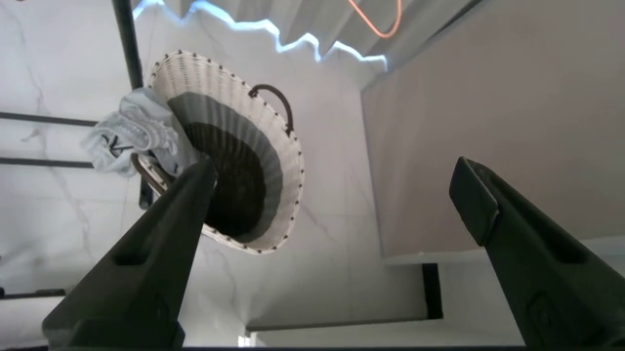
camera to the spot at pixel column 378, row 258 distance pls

131.3 centimeters

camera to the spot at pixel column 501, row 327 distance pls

103.0 centimeters

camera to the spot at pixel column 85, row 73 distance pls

108.1 centimeters

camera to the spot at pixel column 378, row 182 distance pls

136.1 centimeters

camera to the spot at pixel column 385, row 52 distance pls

154.3 centimeters

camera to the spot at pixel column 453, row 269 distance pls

121.7 centimeters

